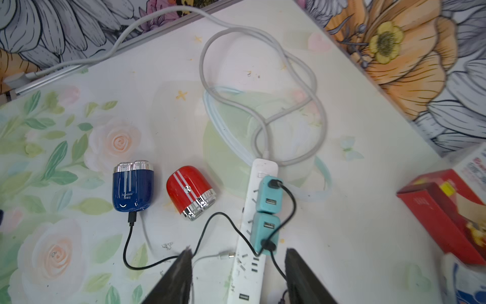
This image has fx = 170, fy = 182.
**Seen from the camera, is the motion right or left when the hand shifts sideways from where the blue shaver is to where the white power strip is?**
Right

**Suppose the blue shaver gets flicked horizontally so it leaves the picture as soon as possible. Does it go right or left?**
Left

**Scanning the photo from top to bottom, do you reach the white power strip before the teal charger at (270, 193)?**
No

